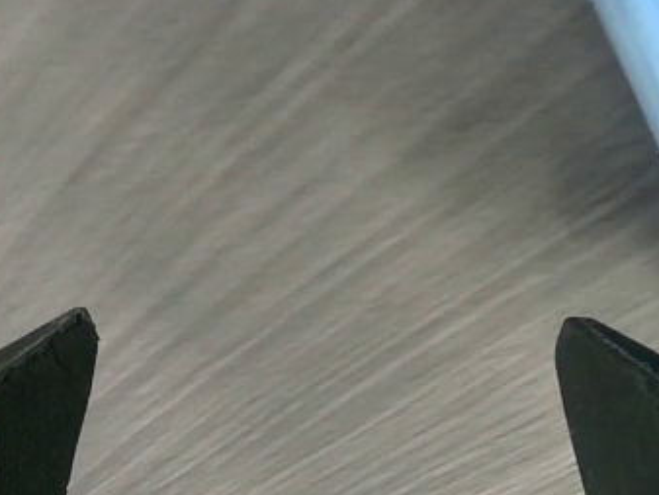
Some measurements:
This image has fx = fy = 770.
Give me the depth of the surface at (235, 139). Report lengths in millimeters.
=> 192
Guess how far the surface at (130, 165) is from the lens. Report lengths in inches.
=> 8.1
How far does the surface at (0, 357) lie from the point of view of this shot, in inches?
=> 4.8
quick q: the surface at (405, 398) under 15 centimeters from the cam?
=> No.
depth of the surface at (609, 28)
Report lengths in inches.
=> 6.0
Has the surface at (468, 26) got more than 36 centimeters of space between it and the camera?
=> No.
